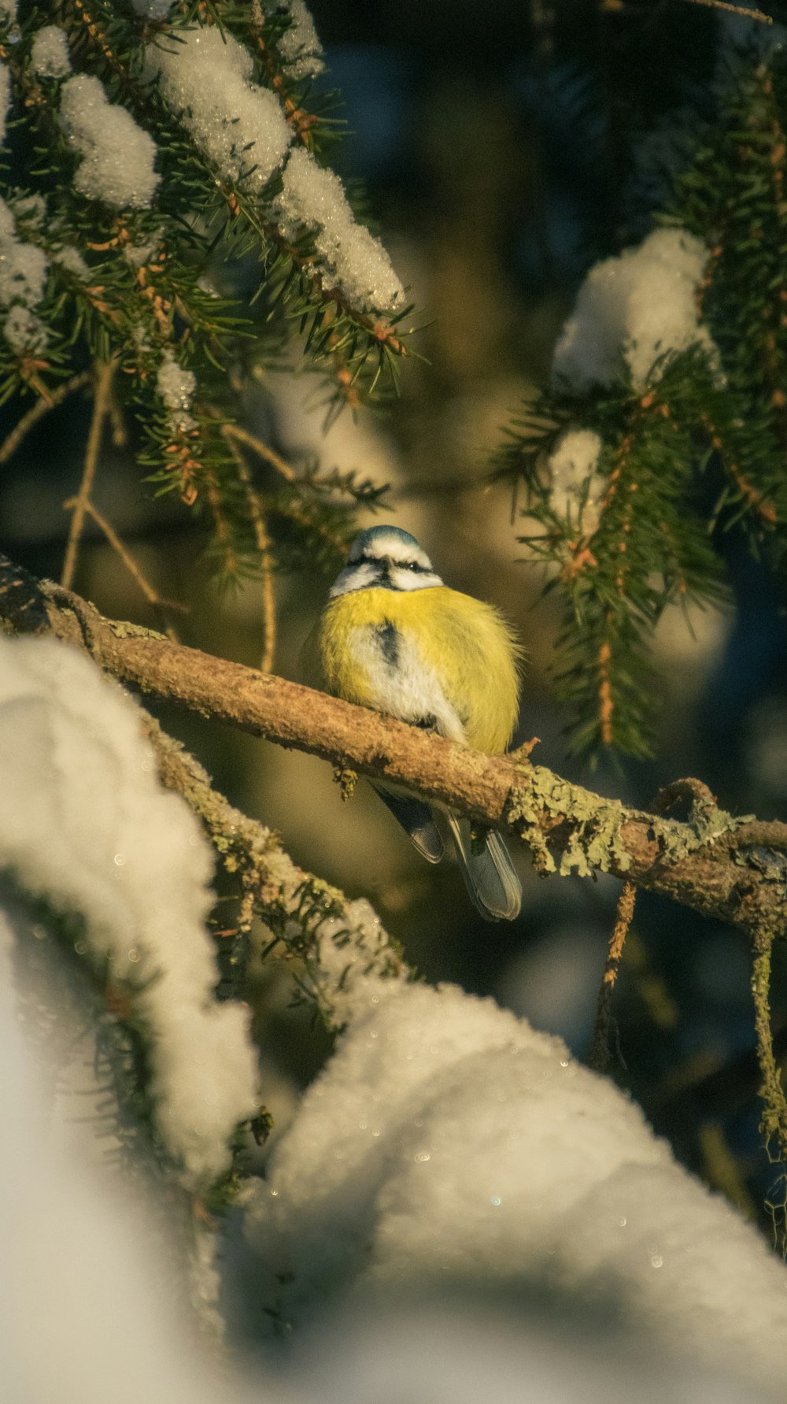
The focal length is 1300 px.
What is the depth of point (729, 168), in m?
0.36
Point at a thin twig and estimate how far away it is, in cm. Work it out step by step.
Position in the image: (263, 553)
Endpoints: (232, 424), (271, 668)
Size in the image = √((271 - 232)² + (668 - 424)²) = 247 px
Real size ≈ 7.3 cm
Distance = focal length × real size / size in the image = 1300 × 7.3 / 247 = 38.4 cm
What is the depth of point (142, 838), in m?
0.26
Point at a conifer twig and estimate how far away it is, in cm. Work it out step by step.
Position in the image: (89, 471)
Endpoints: (64, 588), (108, 361)
Size in the image = √((108 - 64)² + (588 - 361)²) = 231 px
Real size ≈ 6.6 cm
Distance = focal length × real size / size in the image = 1300 × 6.6 / 231 = 37.1 cm
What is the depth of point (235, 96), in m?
0.28
